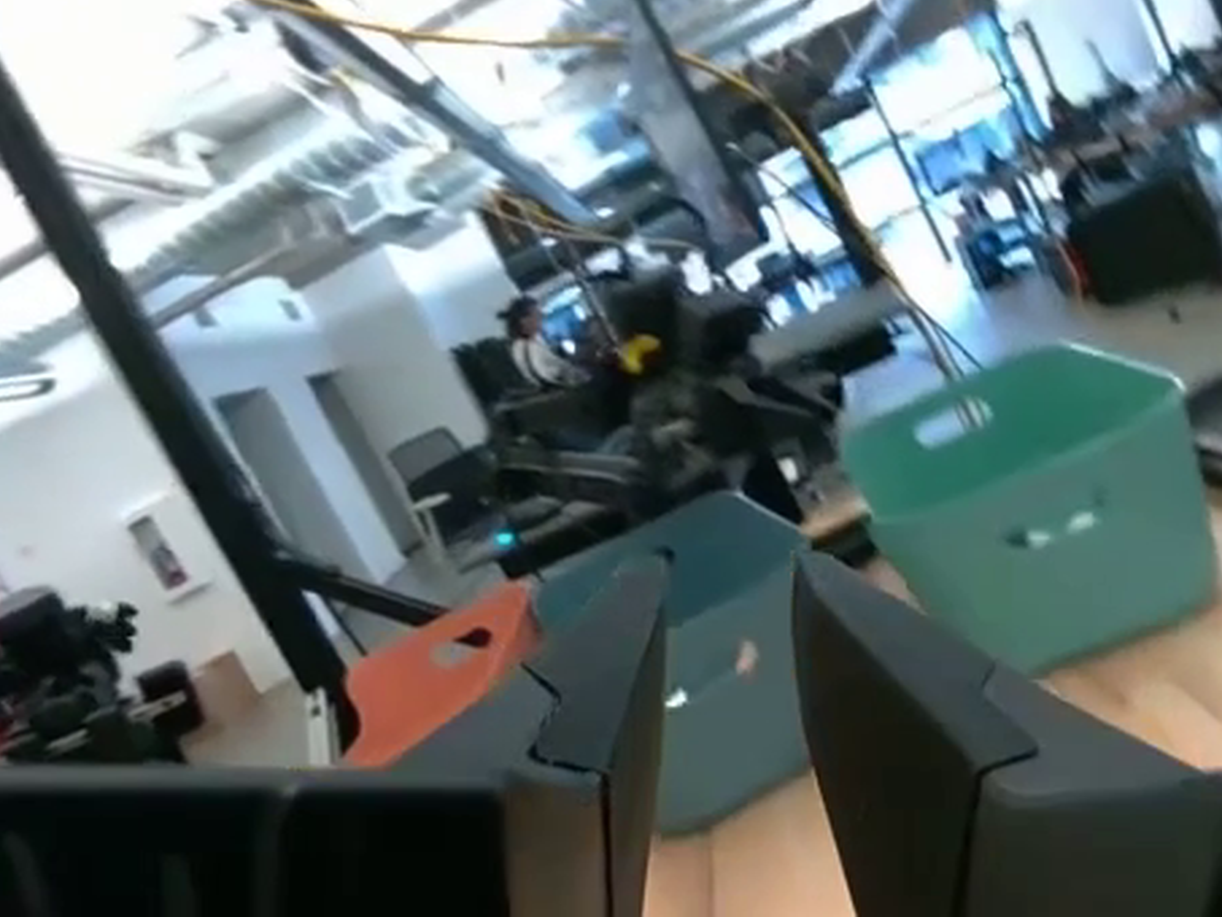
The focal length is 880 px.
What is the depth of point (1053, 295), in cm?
501.4
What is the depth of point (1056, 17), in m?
4.651
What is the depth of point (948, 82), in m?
4.890
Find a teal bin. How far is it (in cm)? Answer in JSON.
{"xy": [1066, 413], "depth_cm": 65.9}
